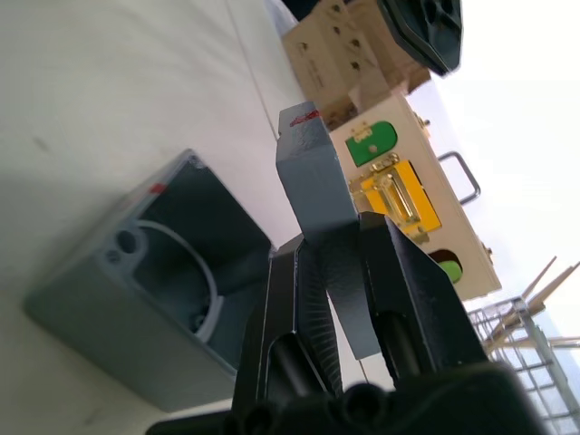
Operator: How far is point (273, 328) to the shallow square grey plastic lid at (313, 173)? Tell me briefly.
Robot: Close to 37 mm.
Operator: Range to the shallow square grey plastic lid at (313, 173)? Tell me briefly.
Robot: Roughly 83 mm.
Operator: how far away is point (368, 115) from the camera in this shot
Tell me briefly.
Robot: Estimated at 484 mm.
Operator: What's the camera depth reading for point (355, 88)? Tell me briefly.
Robot: 562 mm, roughly.
Operator: What's the depth of point (314, 222) in this frame? Answer in a sentence.
Robot: Point (314, 222) sits about 90 mm away.
Operator: I'm trying to tell which is farther from the camera, point (86, 306) or point (184, 275). Answer in a sentence.
Robot: Point (184, 275), it's more distant.
